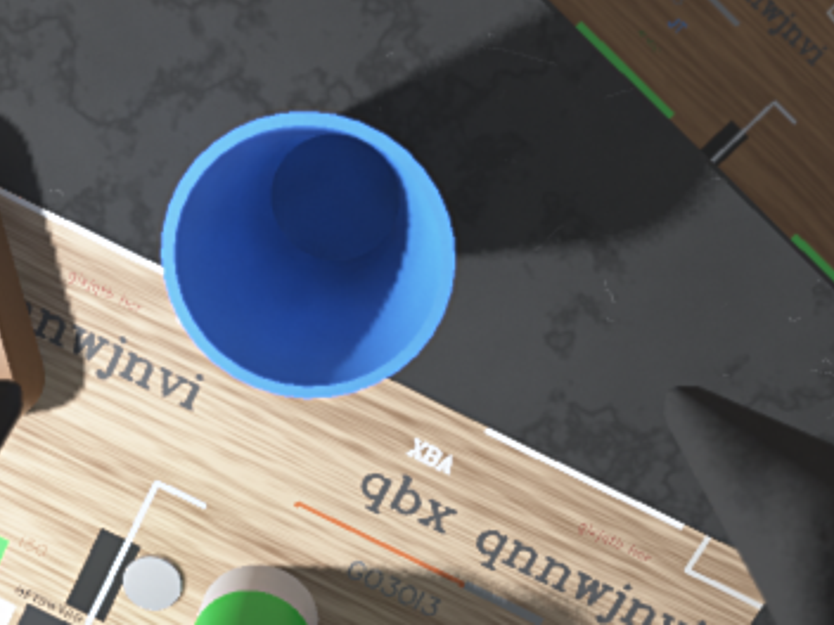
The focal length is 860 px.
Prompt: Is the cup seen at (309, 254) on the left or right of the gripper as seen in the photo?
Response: left

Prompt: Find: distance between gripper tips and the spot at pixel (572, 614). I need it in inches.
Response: 9.0 inches

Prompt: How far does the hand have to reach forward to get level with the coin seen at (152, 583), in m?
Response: 0.151 metres

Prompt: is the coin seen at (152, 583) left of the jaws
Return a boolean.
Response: true

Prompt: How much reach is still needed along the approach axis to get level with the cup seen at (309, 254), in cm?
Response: 15.6 centimetres

